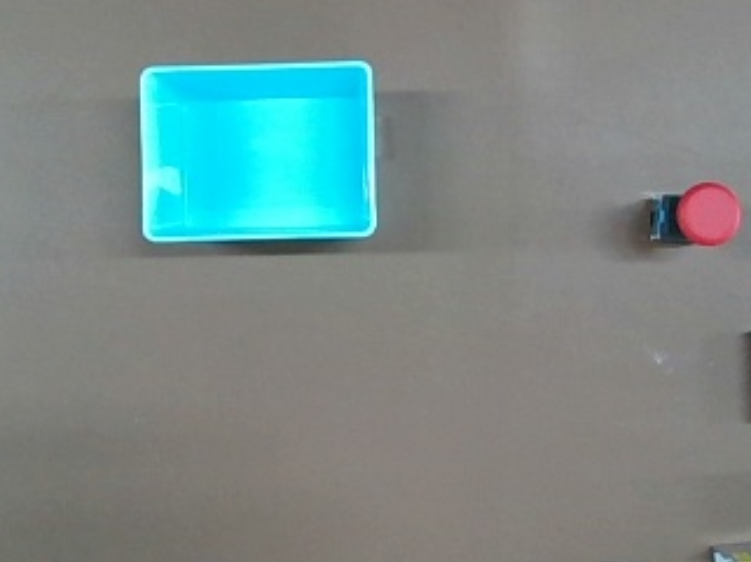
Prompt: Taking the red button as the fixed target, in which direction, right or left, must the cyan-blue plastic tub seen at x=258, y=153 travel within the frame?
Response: right

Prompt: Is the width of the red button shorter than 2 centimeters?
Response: nope

